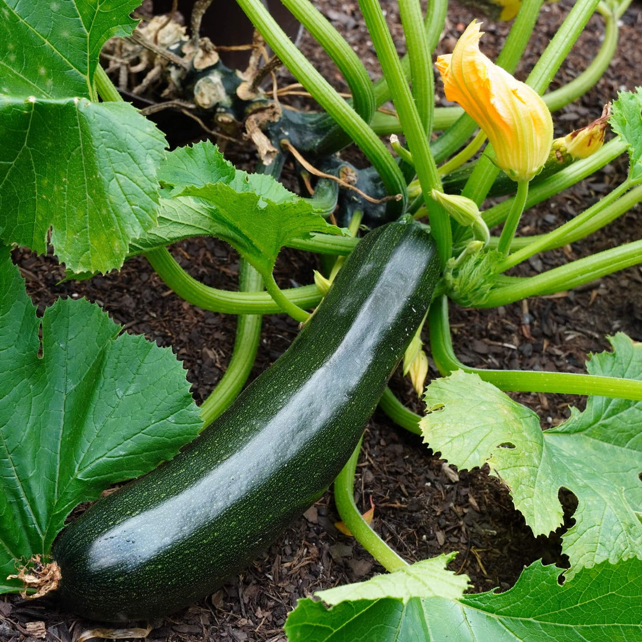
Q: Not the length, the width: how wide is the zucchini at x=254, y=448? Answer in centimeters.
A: 7.8 centimeters.
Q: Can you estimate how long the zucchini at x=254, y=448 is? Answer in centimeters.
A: 31.1 centimeters.
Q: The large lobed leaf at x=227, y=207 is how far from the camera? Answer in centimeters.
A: 67.9 centimeters.
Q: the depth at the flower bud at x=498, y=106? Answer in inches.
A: 26.2 inches.
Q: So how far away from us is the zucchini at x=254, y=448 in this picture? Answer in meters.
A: 0.690 meters.
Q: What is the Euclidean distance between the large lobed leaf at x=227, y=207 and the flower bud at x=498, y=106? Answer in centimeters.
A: 17.4 centimeters.
